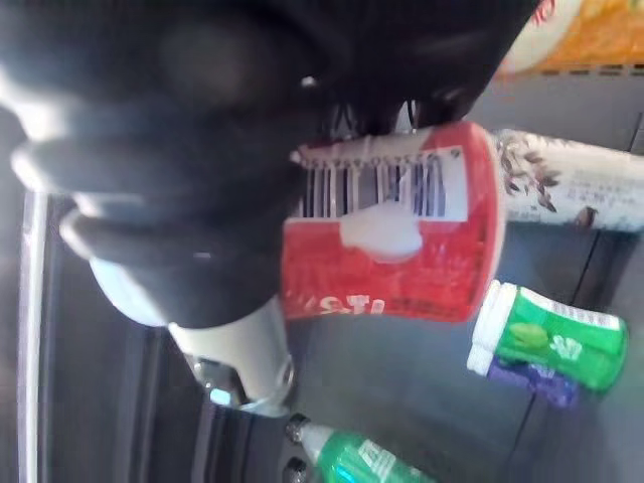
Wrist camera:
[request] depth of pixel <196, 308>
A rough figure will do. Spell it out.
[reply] Seven centimetres.
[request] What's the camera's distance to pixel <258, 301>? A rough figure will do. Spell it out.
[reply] Seven centimetres.
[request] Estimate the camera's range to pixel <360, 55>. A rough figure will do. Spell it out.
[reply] Six centimetres.
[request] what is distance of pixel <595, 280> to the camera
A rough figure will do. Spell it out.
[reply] Twenty-eight centimetres.
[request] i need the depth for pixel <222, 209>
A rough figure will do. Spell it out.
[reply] Six centimetres.
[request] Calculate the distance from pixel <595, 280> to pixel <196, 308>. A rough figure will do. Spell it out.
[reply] Thirty-five centimetres.
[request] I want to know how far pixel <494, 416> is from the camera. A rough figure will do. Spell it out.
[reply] Thirty-five centimetres.
